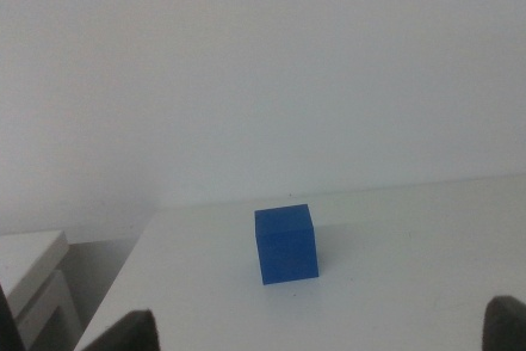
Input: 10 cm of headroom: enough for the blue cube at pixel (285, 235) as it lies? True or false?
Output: True.
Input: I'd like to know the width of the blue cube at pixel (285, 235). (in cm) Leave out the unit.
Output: 4.9
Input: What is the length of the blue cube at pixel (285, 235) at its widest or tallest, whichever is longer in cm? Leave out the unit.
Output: 6.9
